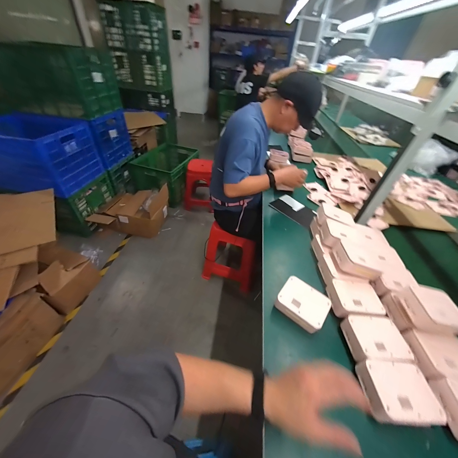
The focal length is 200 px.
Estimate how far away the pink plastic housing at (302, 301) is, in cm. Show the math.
Endpoints: (280, 290), (325, 320)
Actual span ≈ 15.4 cm
Span in the image = √((325 − 280)² + (320 − 290)²) = 54 px
Depth = focal length × actual span / span in the image = 200 × 15.4 / 54 = 57.0 cm
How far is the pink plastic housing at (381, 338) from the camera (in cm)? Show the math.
Endpoints: (340, 322), (414, 362)
Actual span ≈ 20.7 cm
Span in the image = √((414 − 340)² + (362 − 322)²) = 84 px
Depth = focal length × actual span / span in the image = 200 × 20.7 / 84 = 49.3 cm
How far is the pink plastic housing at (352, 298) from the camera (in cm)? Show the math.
Endpoints: (328, 283), (385, 315)
Actual span ≈ 18.9 cm
Span in the image = √((385 − 328)² + (315 − 283)²) = 65 px
Depth = focal length × actual span / span in the image = 200 × 18.9 / 65 = 58.2 cm
